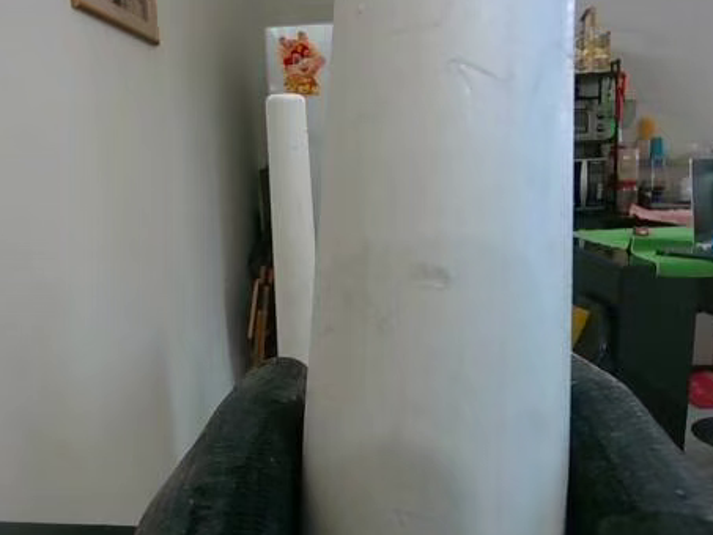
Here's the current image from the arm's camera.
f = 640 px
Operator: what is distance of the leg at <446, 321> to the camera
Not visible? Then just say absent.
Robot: 6.1 cm
